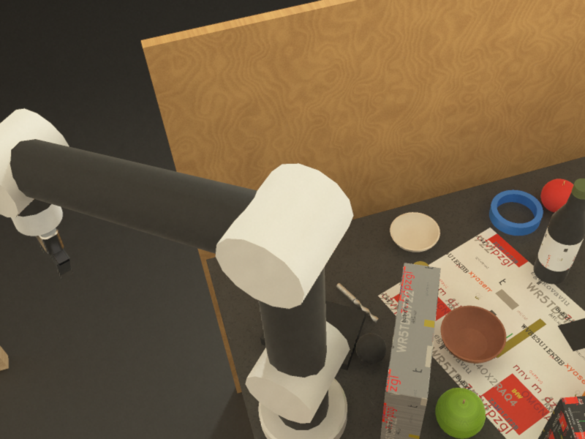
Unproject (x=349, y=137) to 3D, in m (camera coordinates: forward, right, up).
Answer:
(1.263, 0.108, 0.154)

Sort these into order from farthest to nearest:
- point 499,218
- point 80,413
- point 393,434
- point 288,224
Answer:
point 80,413
point 499,218
point 393,434
point 288,224

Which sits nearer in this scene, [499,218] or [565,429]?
[565,429]

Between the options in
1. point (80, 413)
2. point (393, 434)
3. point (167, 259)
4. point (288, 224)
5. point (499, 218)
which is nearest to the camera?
point (288, 224)

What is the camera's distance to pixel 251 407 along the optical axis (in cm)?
110.4

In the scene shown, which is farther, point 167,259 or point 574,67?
point 167,259

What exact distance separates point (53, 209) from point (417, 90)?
66.1 centimetres

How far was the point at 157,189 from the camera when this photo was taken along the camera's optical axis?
78.1cm

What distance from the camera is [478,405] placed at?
1.02 metres

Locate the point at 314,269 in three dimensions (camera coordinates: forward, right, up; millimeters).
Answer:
(693, 23, -51)

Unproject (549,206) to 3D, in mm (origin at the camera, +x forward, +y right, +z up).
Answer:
(1303, 497, 25)

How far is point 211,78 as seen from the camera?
3.525 ft

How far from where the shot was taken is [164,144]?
2546 millimetres

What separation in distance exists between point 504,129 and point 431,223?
0.26m

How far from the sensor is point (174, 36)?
1.01 m

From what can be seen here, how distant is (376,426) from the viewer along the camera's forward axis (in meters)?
1.07

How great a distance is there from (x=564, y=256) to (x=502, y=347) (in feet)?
0.65

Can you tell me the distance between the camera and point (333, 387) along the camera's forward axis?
1.08 meters

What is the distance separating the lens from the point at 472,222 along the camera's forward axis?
1.33 meters

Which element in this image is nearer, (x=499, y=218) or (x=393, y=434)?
(x=393, y=434)

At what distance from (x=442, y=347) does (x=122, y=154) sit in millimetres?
1700

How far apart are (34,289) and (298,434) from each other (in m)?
1.39

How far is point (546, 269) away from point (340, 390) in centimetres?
43.6
